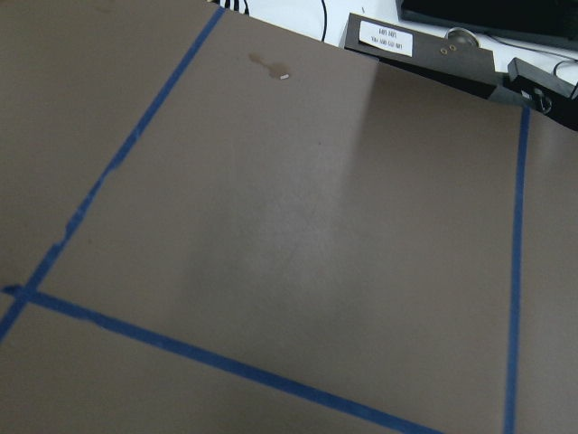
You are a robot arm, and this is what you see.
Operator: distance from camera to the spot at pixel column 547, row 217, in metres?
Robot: 0.446 m.
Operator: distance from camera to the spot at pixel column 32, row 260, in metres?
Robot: 0.343 m.
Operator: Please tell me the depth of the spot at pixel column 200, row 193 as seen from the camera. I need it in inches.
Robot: 15.4 in.
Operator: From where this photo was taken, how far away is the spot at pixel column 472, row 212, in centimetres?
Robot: 43.3 cm.
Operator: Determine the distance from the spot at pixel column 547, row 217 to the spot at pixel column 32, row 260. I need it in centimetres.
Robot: 50.0 cm.
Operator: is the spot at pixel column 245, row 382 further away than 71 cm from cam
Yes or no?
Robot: No.
